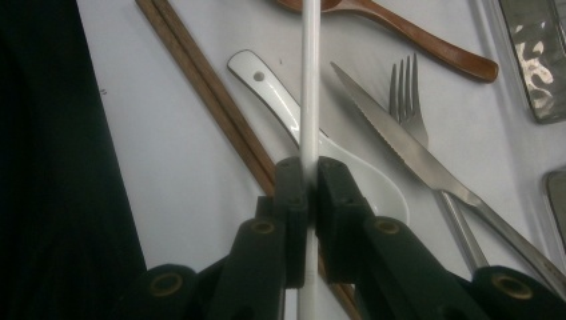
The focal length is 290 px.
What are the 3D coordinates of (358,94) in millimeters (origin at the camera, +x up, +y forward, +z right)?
(38, 167, 44)

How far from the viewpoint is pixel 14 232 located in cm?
17.4

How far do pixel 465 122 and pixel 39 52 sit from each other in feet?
0.869

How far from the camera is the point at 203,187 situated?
0.157 m

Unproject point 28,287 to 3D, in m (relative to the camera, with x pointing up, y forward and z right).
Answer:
(-0.081, 0.185, -0.162)

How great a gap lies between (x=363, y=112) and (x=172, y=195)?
11.5 cm

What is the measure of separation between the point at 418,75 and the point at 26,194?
258 millimetres

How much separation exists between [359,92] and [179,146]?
0.345 ft

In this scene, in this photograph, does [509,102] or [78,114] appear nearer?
[78,114]

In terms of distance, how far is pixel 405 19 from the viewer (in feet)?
0.582

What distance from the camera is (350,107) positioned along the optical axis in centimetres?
17.7

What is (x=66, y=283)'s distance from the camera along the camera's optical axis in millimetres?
193

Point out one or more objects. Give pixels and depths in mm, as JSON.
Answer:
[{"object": "white chopstick", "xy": [309, 80], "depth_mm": 92}]

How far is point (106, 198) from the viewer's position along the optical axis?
183mm

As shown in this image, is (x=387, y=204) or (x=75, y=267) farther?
(x=75, y=267)

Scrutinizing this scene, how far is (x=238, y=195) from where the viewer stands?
16.0 cm

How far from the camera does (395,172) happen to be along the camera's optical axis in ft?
0.595
